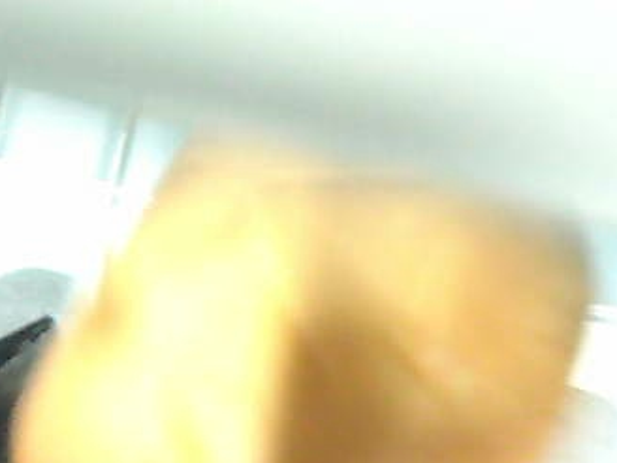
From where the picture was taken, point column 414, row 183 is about 122mm away.
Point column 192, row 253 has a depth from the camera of 106mm.
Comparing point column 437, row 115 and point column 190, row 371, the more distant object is point column 437, row 115.
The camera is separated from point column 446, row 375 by 108mm.
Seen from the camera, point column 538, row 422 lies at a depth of 114mm.
